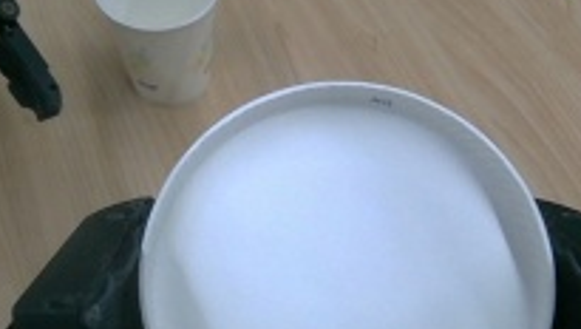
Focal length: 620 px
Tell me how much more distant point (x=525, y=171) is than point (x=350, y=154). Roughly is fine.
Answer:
Approximately 12 in.
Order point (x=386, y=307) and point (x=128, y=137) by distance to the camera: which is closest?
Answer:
Point (x=386, y=307).
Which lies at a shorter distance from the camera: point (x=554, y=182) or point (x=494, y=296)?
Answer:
Point (x=494, y=296).
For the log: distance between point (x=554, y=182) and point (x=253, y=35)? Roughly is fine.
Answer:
Approximately 9 in.
